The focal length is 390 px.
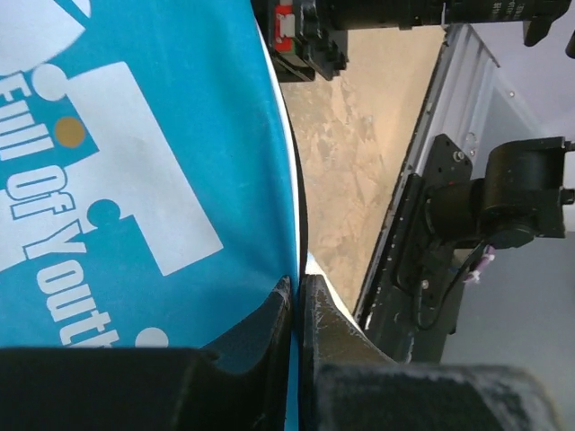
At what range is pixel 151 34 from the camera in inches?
6.78

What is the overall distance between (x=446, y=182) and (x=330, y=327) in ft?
1.30

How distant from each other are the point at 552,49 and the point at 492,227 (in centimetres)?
34.5

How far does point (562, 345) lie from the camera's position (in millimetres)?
549

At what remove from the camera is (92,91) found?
172mm

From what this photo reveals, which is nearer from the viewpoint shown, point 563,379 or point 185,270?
point 185,270

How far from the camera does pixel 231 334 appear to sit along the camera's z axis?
90 mm

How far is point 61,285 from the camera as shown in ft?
0.53

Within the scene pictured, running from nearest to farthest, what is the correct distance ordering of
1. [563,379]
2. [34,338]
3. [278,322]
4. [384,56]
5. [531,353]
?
1. [278,322]
2. [34,338]
3. [384,56]
4. [531,353]
5. [563,379]

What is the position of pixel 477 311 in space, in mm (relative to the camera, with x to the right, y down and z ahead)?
(231, 116, 445)

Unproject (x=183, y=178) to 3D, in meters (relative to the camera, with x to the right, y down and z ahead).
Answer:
(-0.043, -0.016, 0.167)

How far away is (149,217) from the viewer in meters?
0.17

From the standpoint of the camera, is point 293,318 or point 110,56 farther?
point 110,56

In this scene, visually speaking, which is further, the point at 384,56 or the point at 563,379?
the point at 563,379

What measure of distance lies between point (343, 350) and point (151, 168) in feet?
0.41

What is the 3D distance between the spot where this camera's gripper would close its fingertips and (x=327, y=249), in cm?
20.7

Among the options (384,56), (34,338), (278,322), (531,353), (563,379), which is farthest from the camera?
(563,379)

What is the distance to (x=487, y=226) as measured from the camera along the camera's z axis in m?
0.34

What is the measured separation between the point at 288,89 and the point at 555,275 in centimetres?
51.5

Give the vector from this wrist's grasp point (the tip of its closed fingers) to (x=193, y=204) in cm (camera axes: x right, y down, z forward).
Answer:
(-4.6, -3.1, 1.7)

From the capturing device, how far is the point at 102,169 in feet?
0.56

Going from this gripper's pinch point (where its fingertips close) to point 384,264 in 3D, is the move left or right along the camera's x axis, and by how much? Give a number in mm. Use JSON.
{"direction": "right", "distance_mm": 90}

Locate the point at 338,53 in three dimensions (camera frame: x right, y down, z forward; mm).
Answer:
(28, -88, 208)

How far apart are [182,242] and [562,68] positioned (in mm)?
599

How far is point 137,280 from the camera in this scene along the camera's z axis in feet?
0.53

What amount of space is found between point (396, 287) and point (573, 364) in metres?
0.41

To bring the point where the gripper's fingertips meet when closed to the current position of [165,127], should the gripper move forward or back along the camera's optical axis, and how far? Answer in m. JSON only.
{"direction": "forward", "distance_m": 0.022}
